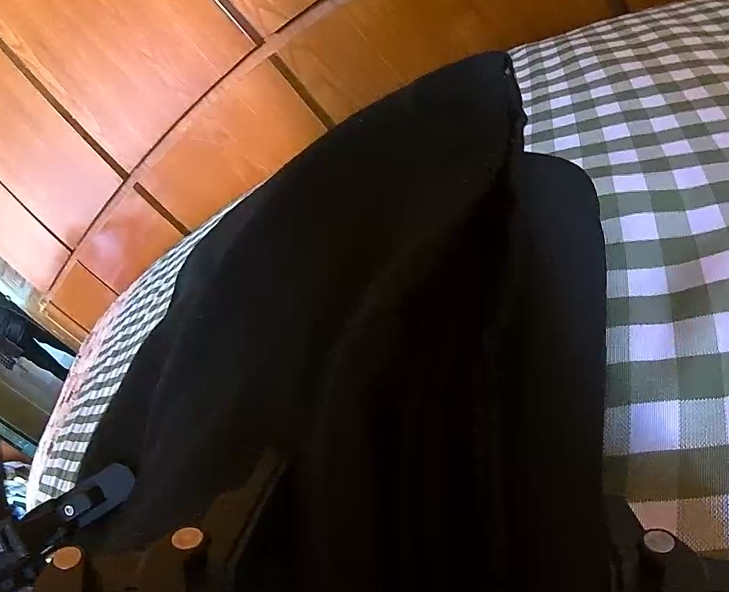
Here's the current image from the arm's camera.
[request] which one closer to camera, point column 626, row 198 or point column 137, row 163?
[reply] point column 626, row 198
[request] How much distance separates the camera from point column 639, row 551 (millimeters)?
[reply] 65
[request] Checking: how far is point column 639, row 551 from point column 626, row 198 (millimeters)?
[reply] 153
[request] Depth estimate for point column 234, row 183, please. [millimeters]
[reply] 674
